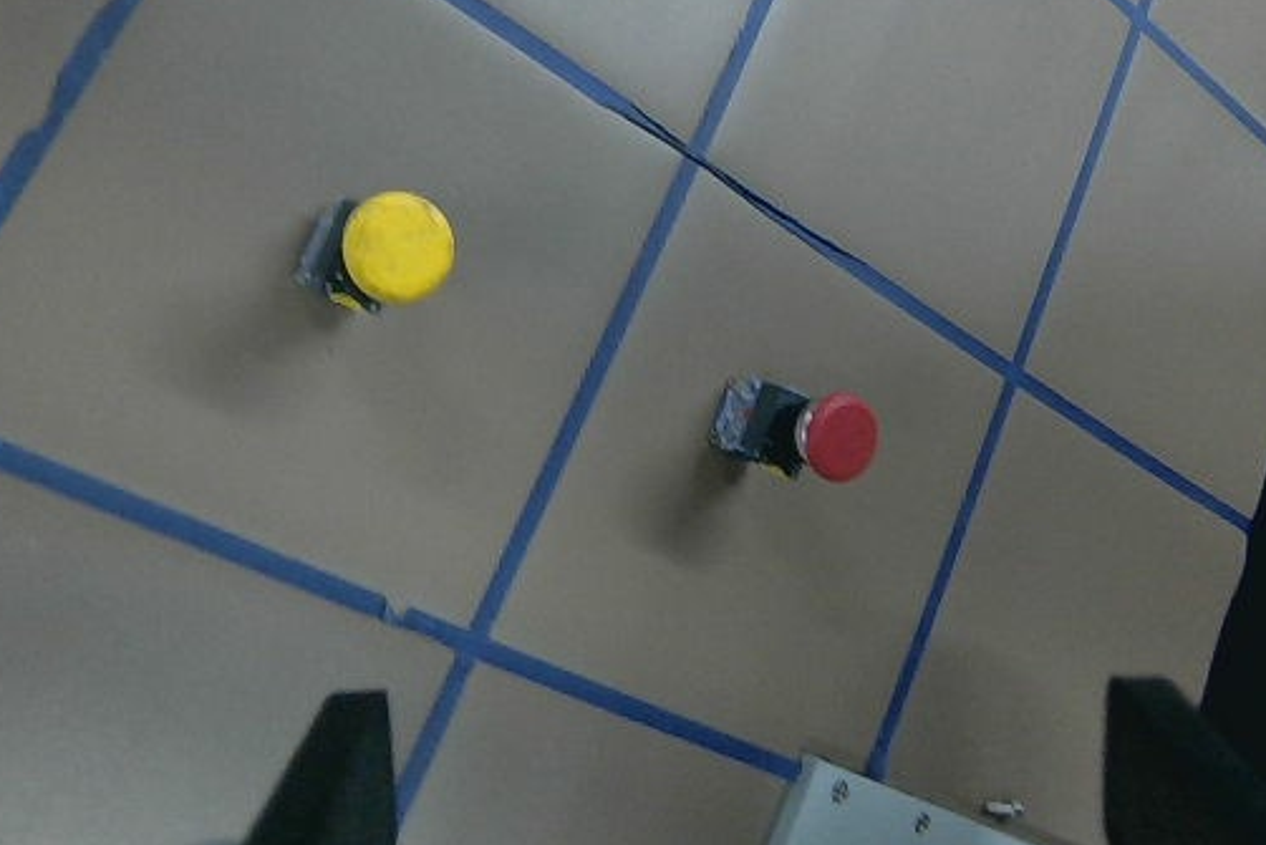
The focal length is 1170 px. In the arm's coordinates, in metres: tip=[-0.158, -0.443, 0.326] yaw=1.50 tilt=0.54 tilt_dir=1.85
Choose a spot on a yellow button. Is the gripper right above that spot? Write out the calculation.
Yellow button: at (399, 250)
Where the gripper would land: (260, 499)
Offset right in the picture ~ 0.030 m
Offset up in the picture ~ 0.088 m
Picture right, in the arm's axes = (cos(yaw), sin(yaw)) = (cos(1.50), sin(1.50)) = (0.071, 0.997)
Picture up, in the arm's axes = (-sin(yaw), cos(yaw)) = (-0.997, 0.071)
Move = offset right * picture right + offset up * picture up = 0.030 * (0.071, 0.997) + 0.088 * (-0.997, 0.071) = (-0.086, 0.036) m
Target = tip + move = (-0.158, -0.443) + (-0.086, 0.036) = (-0.244, -0.407) m
Distance to move = sqrt((-0.086)**2 + 0.036**2) = 0.093 m
Lined up (within 0.02 m)? 0.093 >= 0.02, so no
